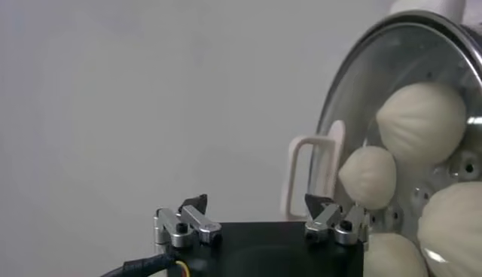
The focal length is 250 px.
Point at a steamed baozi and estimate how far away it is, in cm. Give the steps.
Location: (422, 122)
Edges: (398, 89), (449, 156)
Span in the image = sqrt((449 - 398)**2 + (156 - 89)**2) = 84 px
Actual span ~ 7.1 cm
Distance = focal length * actual span / span in the image = 250 * 7.1 / 84 = 21.1 cm
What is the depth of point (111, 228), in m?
0.618
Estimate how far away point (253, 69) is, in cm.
54.9
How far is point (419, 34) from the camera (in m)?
0.225
